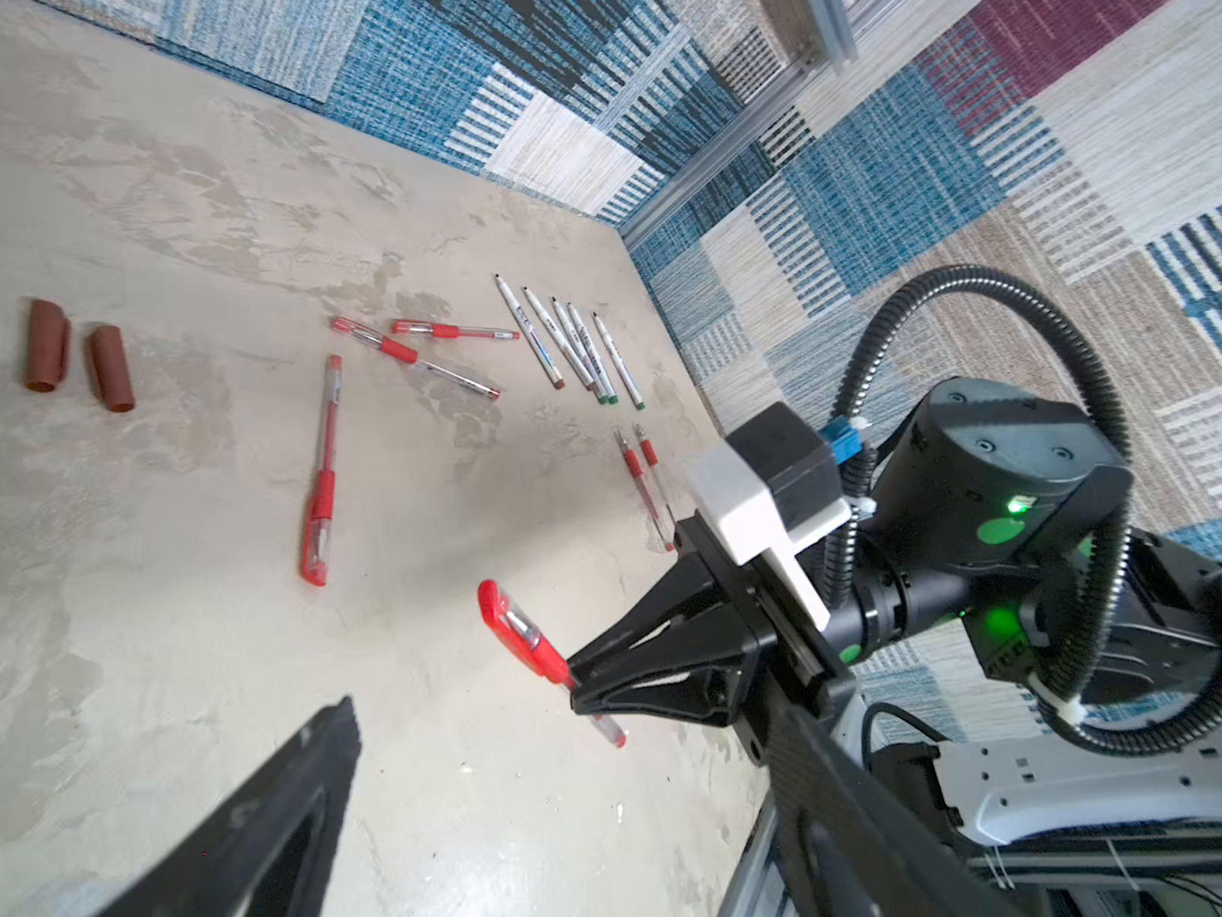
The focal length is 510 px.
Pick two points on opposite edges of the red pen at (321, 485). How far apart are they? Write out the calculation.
Real size ≈ 15.0 cm
Edge pixels: (312, 583), (334, 354)
Size in pixels = sqrt((334 - 312)^2 + (583 - 354)^2) = 230 px
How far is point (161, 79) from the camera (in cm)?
36.3
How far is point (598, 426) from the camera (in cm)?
56.2
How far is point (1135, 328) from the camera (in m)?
0.551
